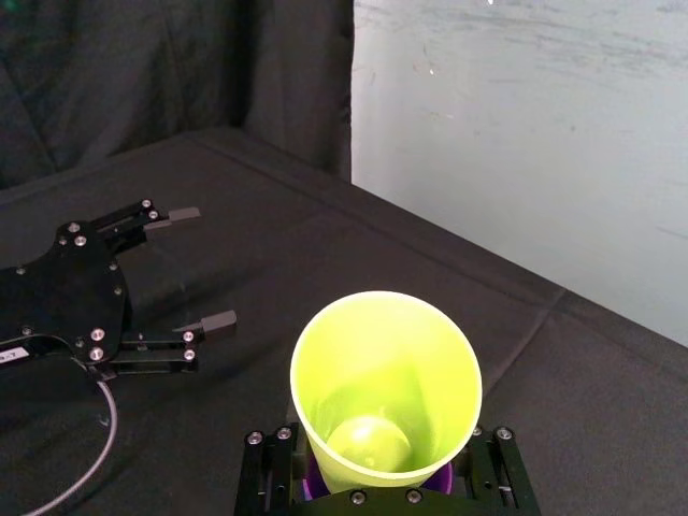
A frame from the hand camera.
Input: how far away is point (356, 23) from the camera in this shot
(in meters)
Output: 0.767 meters
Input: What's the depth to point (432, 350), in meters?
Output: 0.158 meters
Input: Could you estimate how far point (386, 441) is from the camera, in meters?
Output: 0.184 meters
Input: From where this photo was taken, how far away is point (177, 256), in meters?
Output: 0.437 meters
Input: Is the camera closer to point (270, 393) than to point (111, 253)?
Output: no
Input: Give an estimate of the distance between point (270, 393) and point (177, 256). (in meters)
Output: 0.201 meters
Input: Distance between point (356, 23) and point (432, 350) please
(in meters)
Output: 0.771 meters
